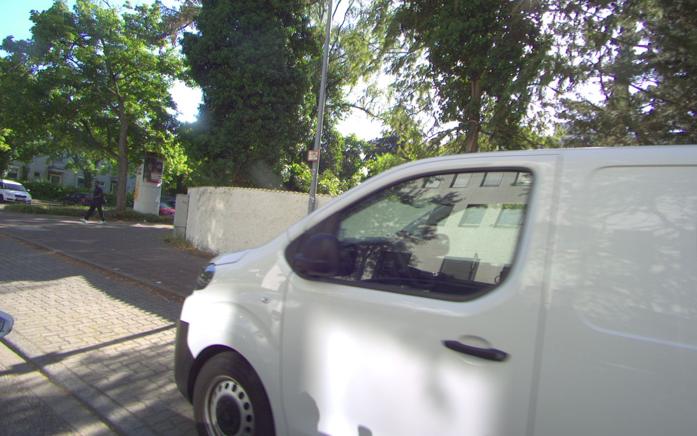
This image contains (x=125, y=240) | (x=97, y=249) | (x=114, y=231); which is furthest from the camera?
(x=114, y=231)

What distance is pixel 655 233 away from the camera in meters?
1.07

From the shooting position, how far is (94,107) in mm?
16035

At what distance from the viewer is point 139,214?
701 inches

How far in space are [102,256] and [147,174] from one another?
15808 mm

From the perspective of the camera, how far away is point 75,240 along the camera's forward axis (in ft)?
30.9

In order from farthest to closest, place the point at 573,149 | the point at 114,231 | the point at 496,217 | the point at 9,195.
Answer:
the point at 9,195 > the point at 114,231 > the point at 496,217 > the point at 573,149

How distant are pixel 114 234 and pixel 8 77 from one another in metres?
9.35

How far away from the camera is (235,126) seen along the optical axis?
1116cm

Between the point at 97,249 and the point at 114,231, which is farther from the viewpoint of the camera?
the point at 114,231

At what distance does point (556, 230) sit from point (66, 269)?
26.4 ft

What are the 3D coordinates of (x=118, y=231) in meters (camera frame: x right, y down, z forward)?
(-8.15, 0.12, 12.58)

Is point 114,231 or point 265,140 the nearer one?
point 265,140

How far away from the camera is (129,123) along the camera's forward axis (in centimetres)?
1794

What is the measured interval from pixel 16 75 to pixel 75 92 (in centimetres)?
593

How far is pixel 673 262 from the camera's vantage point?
1.09 m

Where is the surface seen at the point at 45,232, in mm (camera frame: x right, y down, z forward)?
(-8889, 131, 10442)

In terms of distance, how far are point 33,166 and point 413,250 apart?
54.8 m

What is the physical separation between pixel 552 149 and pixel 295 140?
11.5 m

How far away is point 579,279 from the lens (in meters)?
1.25

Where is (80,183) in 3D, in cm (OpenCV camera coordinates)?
(-3453, -550, 4594)

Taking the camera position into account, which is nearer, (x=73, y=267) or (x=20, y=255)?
(x=73, y=267)

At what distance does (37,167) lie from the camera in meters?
41.9
